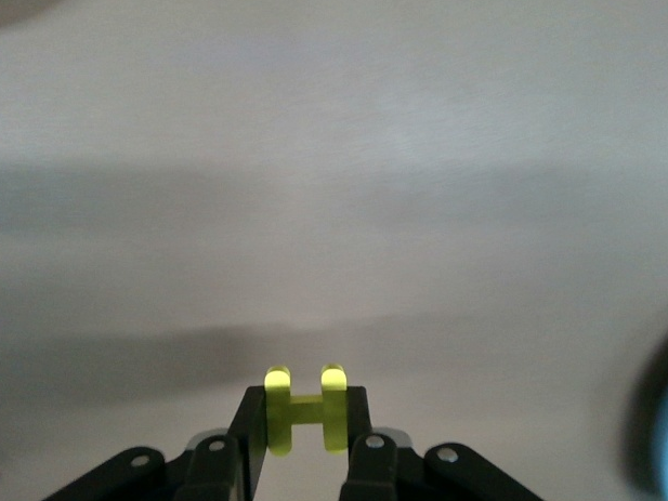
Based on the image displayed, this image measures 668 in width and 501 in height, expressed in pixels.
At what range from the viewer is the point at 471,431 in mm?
257

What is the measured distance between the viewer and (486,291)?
9.47 inches

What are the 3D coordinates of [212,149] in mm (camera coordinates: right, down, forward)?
(-57, -47, 197)

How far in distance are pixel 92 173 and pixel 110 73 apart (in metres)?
0.045

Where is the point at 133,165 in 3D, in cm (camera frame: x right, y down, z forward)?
(-9.2, -3.9, 19.2)

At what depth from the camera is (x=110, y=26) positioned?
180 millimetres

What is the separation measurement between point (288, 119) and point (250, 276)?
0.261 feet

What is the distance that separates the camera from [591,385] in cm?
26.8

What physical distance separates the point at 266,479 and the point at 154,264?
137mm

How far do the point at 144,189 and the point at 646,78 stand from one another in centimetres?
27.7

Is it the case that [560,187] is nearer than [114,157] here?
No

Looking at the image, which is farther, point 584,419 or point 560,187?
point 584,419

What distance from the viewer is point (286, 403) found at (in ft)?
0.487

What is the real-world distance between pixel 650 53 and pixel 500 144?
10.1cm

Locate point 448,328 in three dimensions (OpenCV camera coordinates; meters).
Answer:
(0.066, 0.045, 0.240)

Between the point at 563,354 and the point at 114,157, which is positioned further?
the point at 563,354

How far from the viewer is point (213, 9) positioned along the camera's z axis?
186mm

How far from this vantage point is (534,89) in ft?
0.732

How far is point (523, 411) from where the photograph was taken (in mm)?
262

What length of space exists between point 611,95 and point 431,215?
0.405 feet

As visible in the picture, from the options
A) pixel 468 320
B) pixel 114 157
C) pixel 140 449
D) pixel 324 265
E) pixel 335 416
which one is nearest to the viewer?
pixel 140 449

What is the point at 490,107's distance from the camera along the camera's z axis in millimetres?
221

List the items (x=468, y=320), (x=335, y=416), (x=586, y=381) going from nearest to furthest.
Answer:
(x=335, y=416)
(x=468, y=320)
(x=586, y=381)
